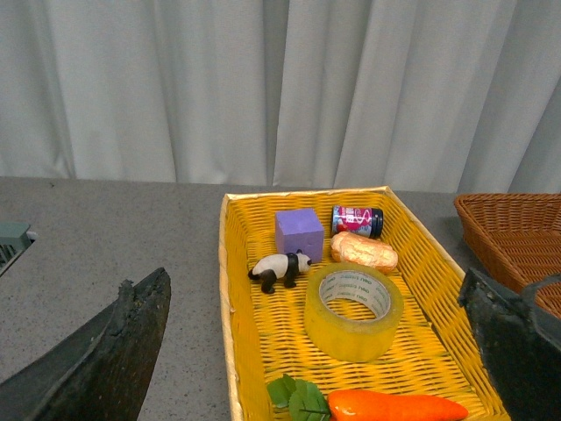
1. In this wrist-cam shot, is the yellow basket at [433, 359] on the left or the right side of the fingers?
right
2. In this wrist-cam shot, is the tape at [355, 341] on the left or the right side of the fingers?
right
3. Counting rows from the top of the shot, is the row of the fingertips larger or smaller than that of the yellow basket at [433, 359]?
smaller
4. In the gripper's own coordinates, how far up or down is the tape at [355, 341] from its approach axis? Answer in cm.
down by 23.3 cm
